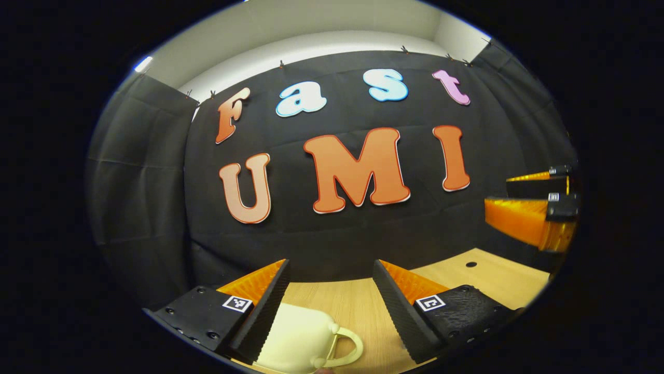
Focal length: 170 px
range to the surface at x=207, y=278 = 64.6 cm.
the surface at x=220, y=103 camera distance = 75.0 cm.
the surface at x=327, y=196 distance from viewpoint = 65.1 cm.
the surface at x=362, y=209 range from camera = 64.8 cm.
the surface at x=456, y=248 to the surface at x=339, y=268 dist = 59.4 cm.
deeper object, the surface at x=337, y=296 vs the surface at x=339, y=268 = The surface at x=339, y=268.
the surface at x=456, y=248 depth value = 60.5 cm.
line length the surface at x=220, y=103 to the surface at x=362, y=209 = 111.1 cm.
